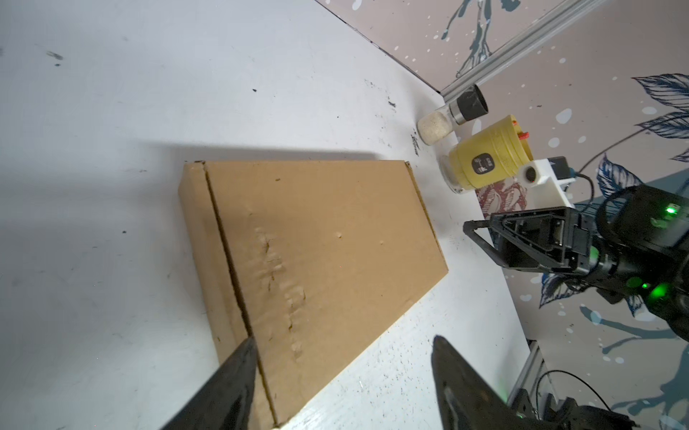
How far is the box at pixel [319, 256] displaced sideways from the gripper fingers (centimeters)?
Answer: 1.7 cm to the left
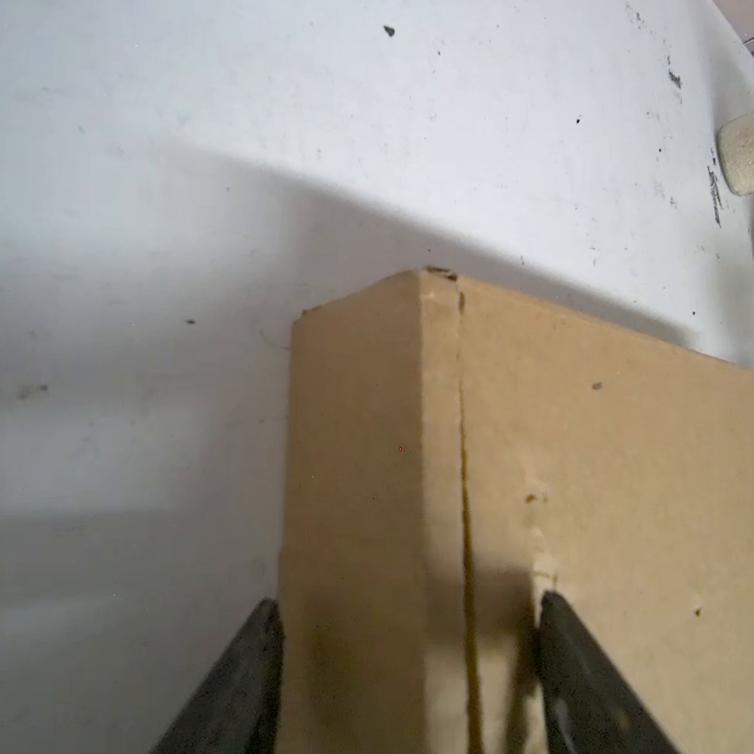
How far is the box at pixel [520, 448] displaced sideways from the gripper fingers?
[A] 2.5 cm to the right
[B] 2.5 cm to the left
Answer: A
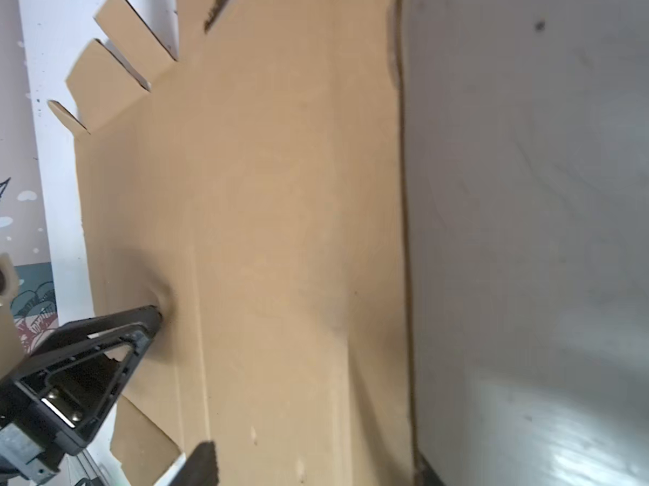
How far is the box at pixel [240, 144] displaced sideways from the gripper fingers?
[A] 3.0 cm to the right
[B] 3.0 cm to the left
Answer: B
